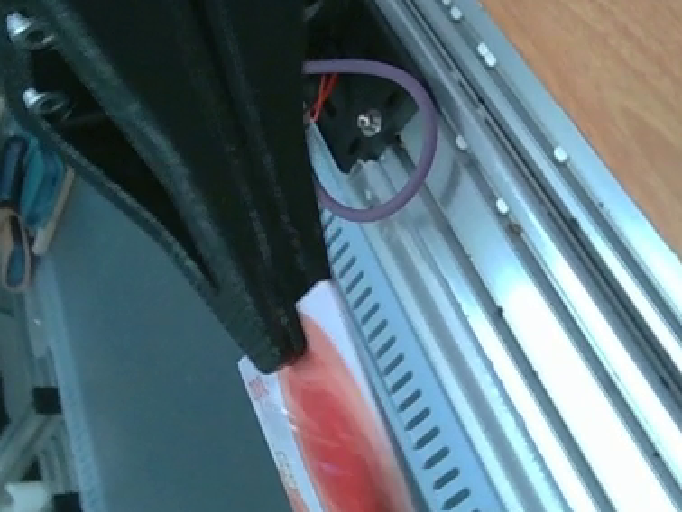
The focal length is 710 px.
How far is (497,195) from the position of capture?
1.121ft

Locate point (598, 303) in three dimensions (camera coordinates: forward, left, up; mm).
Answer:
(293, -108, -20)

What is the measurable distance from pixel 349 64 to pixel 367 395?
1.077 feet

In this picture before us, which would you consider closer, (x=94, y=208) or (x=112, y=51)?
(x=112, y=51)

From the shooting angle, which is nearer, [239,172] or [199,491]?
[239,172]

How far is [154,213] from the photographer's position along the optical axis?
0.12m

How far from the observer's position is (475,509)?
0.32 metres

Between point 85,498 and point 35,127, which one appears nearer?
point 35,127

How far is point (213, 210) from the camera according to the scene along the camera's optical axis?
4.00 inches

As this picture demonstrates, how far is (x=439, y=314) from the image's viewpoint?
0.35 m

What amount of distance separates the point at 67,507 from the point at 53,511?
0.040 ft

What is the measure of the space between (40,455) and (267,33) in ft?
2.40

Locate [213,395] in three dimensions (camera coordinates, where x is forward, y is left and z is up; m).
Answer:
(0.500, 0.089, -0.099)

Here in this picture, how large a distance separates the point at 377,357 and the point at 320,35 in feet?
0.62

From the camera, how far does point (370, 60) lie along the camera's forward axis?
1.310 ft

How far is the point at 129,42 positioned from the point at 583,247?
24.8 centimetres

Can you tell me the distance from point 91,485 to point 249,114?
24.24 inches

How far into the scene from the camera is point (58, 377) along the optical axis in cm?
71.2

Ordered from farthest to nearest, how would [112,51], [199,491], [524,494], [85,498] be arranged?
[85,498], [199,491], [524,494], [112,51]

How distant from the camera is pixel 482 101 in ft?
1.18

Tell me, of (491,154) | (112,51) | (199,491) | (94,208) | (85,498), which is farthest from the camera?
(94,208)

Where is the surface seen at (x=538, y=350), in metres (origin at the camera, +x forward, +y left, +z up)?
(0.311, -0.088, -0.042)

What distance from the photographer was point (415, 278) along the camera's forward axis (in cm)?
37.0
